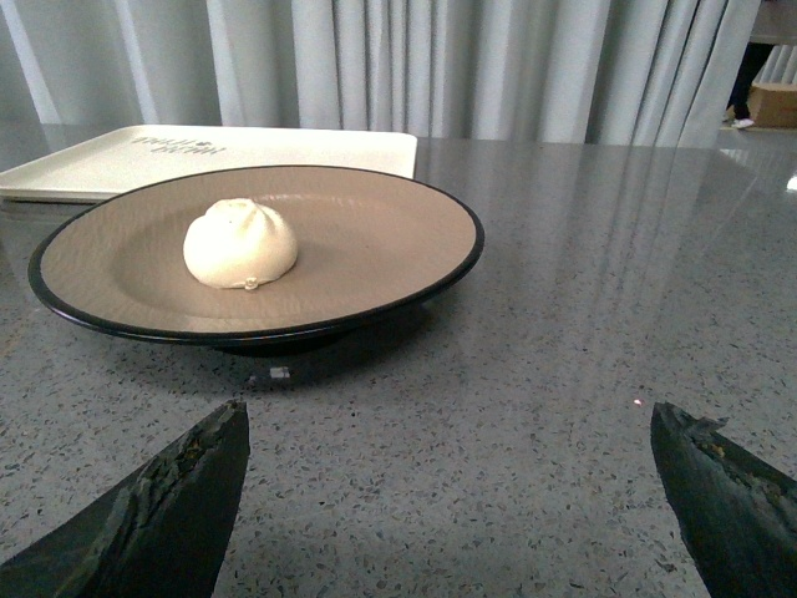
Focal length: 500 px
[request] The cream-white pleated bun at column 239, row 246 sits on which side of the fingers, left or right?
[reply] left
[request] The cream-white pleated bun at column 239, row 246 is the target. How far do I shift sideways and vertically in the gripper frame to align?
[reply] 8.6 cm left, 2.6 cm down
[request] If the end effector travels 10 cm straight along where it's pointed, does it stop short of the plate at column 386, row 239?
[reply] yes
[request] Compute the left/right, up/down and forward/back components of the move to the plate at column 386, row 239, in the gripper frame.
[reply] 1.6 cm left, 4.7 cm down, 20.5 cm forward
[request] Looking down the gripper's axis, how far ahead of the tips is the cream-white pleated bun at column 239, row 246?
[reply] 14.7 cm
